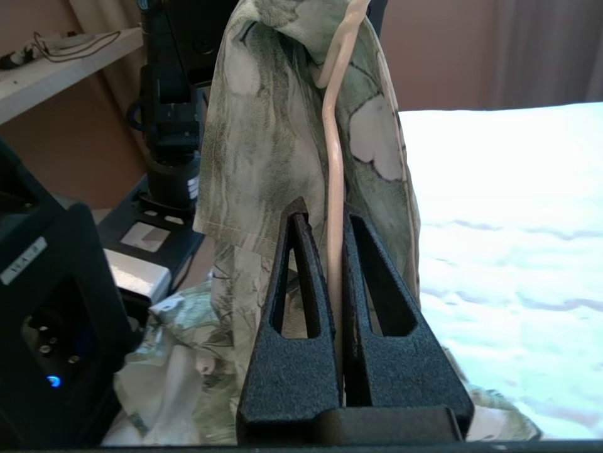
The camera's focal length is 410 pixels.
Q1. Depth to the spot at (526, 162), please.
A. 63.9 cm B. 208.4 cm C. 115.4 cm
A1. A

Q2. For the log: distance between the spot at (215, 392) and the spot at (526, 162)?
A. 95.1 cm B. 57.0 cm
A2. B

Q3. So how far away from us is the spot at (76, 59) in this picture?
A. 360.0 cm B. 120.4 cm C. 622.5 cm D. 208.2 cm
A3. B

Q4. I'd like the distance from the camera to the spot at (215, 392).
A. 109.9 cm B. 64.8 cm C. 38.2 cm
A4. C

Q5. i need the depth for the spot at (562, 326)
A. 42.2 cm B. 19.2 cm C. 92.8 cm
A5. A

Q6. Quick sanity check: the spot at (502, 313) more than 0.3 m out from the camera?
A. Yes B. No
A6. A

